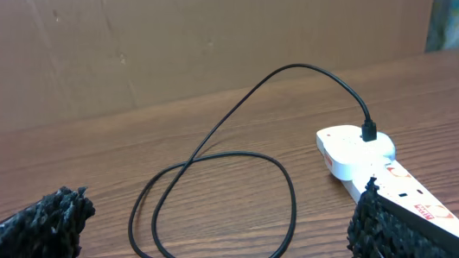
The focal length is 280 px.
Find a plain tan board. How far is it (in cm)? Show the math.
Position in the image: (222, 12)
Opposite edges: (114, 26), (426, 26)
Size in pixels = 426 - 114 = 312 px
True size ≈ 66.8 cm
Depth = focal length × true size / size in pixels = 280 × 66.8 / 312 = 59.9 cm
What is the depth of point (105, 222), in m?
0.347
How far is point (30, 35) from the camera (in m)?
0.570
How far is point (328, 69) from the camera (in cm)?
63.6
